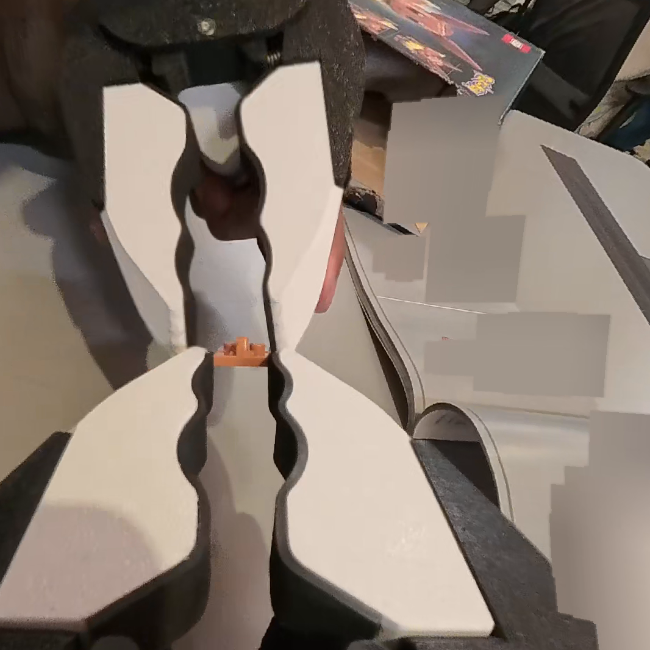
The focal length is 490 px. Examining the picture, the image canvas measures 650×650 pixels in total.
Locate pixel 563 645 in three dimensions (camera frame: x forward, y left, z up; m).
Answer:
(0.064, -0.029, -0.041)

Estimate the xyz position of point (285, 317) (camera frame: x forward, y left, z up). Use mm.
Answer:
(150, 14, 1)

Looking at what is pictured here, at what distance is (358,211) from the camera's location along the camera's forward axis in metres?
0.388

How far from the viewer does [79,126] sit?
0.506ft

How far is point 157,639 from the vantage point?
0.064 metres

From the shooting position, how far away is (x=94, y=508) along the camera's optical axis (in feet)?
0.232

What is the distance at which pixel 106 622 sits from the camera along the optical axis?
0.181 ft

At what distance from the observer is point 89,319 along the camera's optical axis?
0.734ft

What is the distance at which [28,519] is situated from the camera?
2.61 inches

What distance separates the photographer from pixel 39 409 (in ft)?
0.601

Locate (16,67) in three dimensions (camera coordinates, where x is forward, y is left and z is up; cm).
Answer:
(24.4, 15.9, 13.0)

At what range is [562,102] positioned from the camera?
213.7 centimetres
